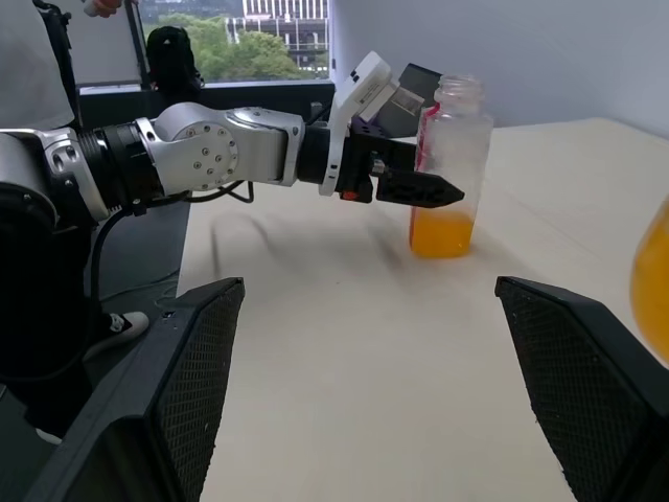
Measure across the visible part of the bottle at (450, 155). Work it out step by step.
Actual size ≈ 15.8 cm
Endpoints: (434, 257), (464, 76)
Size in pixels = √((464 − 434)² + (257 − 76)²) = 183 px
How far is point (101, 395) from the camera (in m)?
0.06
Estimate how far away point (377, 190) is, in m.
0.35
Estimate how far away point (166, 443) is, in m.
0.06
